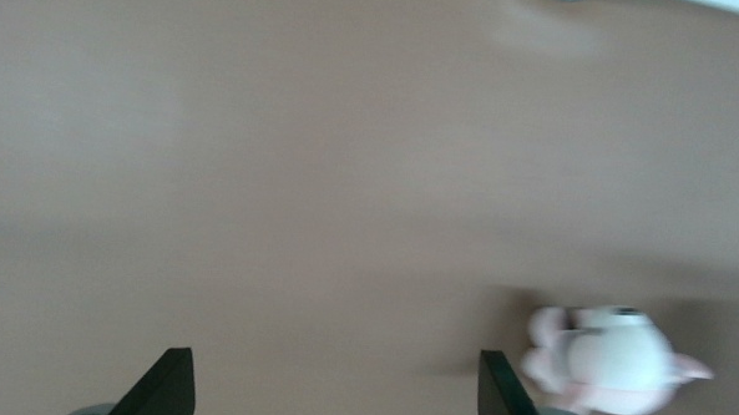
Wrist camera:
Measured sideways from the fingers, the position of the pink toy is 26 centimeters to the right.
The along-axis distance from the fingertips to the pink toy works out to 30 centimeters.
